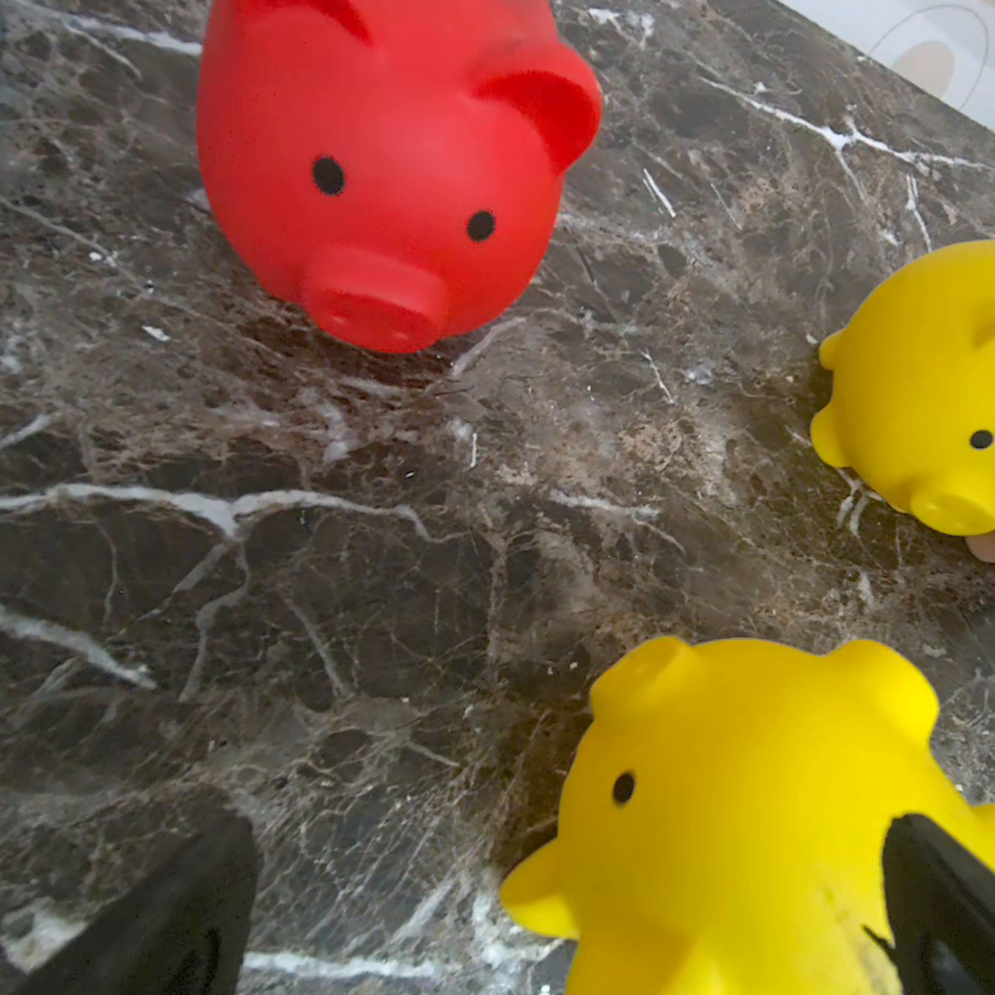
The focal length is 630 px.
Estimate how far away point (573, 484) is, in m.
0.242
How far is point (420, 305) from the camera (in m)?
0.165
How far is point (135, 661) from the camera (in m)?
0.169
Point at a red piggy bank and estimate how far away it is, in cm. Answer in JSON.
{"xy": [385, 130], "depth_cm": 14.1}
